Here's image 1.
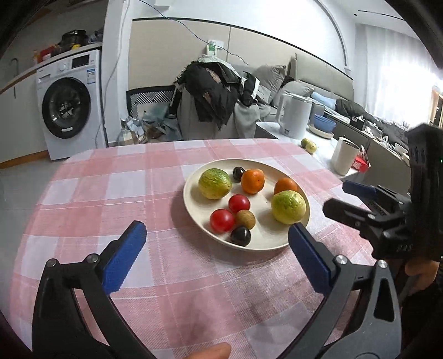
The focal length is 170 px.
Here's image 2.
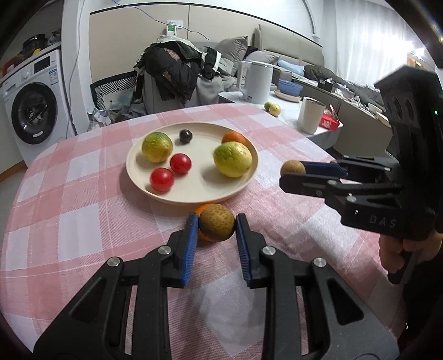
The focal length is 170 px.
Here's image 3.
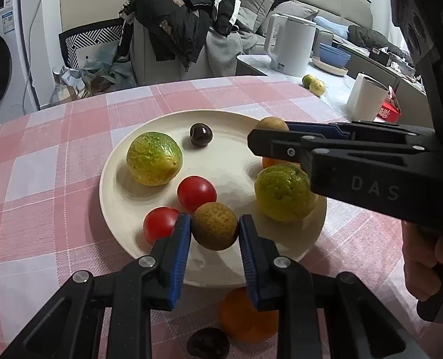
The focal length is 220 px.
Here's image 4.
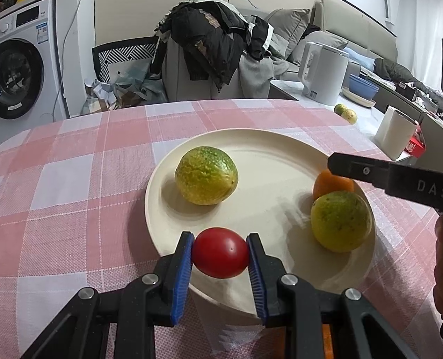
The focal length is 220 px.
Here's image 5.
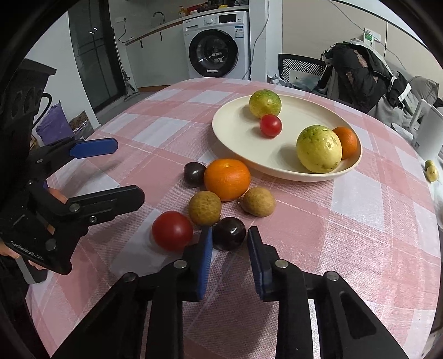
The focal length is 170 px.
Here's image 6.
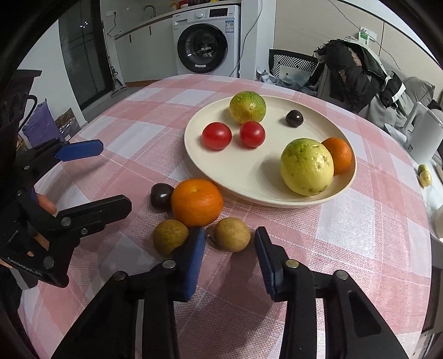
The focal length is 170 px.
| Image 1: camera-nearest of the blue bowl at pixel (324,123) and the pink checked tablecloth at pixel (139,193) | pink checked tablecloth |
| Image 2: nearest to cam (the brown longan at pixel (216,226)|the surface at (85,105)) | brown longan at pixel (216,226) |
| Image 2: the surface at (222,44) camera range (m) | 1.341 |
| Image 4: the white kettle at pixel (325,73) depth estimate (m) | 0.635 |
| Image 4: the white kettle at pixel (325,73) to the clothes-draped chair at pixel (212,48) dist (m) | 0.495 |
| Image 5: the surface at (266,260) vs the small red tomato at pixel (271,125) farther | small red tomato at pixel (271,125) |
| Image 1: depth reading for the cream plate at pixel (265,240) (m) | 0.215 |
